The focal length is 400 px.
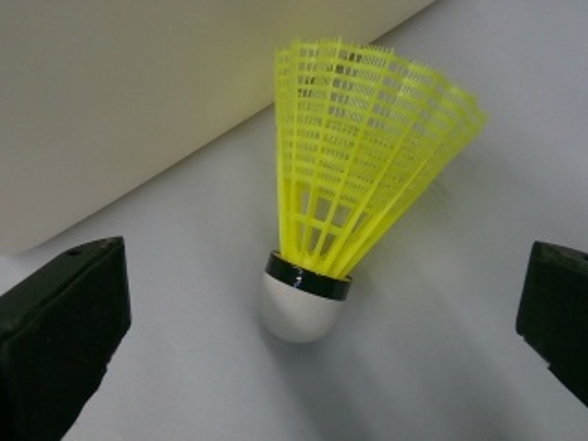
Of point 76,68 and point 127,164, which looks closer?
point 76,68

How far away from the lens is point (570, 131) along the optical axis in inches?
5.66

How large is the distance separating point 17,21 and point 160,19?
30 mm

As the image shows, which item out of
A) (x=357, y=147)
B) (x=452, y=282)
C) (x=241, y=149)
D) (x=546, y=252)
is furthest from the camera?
(x=241, y=149)

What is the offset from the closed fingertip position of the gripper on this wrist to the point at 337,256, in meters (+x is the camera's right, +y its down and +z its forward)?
(0.007, 0.004, 0.008)

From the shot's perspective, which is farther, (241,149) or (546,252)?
(241,149)

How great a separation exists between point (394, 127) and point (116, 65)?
0.074m

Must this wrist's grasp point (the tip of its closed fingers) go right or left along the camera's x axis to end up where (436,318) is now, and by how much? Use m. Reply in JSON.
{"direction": "right", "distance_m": 0.040}

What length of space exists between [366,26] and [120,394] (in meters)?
0.156

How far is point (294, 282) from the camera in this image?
0.118m

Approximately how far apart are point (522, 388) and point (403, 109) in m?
0.089

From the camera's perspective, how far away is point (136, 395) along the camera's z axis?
0.136m

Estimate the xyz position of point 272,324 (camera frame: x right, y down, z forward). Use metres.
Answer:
(-0.007, 0.033, 0.126)

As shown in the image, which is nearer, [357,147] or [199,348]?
[357,147]

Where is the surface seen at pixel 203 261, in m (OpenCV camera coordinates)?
(-0.034, 0.015, 0.148)

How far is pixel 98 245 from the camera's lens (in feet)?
0.273

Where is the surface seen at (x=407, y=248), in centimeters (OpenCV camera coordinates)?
(3.9, 1.0, 13.9)

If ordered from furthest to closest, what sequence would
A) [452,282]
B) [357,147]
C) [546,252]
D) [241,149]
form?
1. [241,149]
2. [452,282]
3. [357,147]
4. [546,252]

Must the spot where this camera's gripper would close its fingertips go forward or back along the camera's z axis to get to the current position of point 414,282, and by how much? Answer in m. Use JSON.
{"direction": "forward", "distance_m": 0.022}

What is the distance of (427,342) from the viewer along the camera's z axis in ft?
0.420

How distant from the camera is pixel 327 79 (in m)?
0.109

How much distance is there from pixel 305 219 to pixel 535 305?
2.44 inches

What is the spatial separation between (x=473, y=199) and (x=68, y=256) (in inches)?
4.93

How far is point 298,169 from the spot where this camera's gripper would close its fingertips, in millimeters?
23

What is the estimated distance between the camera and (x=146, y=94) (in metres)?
0.113

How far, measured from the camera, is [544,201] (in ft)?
0.449

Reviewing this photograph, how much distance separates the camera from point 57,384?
0.062 m
